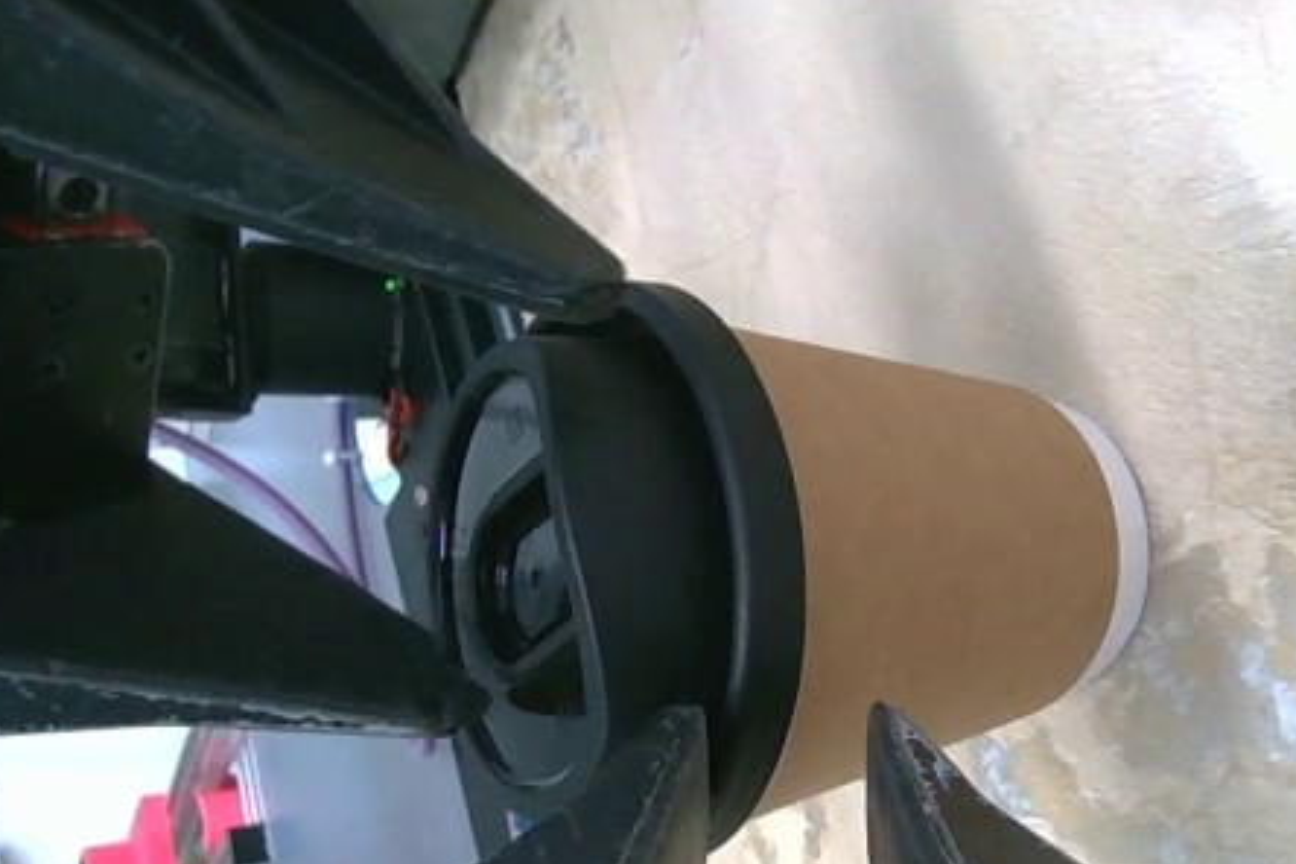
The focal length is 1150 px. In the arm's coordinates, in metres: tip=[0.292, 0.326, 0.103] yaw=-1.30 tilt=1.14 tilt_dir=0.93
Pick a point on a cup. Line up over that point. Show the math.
Cup: at (932, 547)
Going straight down, the gripper lands at: (785, 730)
Offset right in the picture ≈ 0.000 m
Offset up in the picture ≈ 0.023 m
Picture right, in the arm's axes = (cos(yaw), sin(yaw)) = (cos(-1.30), sin(-1.30)) = (0.267, -0.964)
Picture up, in the arm's axes = (-sin(yaw), cos(yaw)) = (0.964, 0.267)
Move = offset right · picture right + offset up · picture up = 0.000 · (0.267, -0.964) + 0.023 · (0.964, 0.267) = (0.022, 0.006) m
New position = tip + move = (0.292, 0.326) + (0.022, 0.006) = (0.314, 0.332) m
Length of the move = √(0.022² + 0.006²) = 0.023 m
Lined up before the move (within 0.02 m)? 0.023 ≥ 0.02, so no
